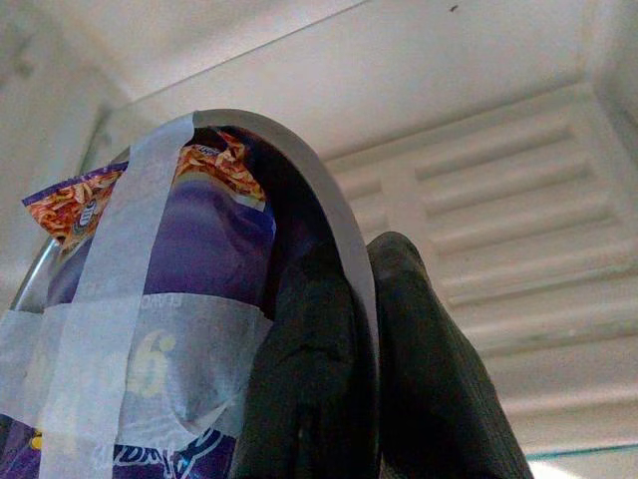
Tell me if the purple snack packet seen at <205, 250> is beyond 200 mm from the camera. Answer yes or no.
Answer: No
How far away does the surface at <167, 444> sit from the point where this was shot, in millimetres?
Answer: 83 mm
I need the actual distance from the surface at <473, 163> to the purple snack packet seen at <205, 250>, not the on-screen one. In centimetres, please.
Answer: 26 cm
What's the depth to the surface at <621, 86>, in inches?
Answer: 11 in
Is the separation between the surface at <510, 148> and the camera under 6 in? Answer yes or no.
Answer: No
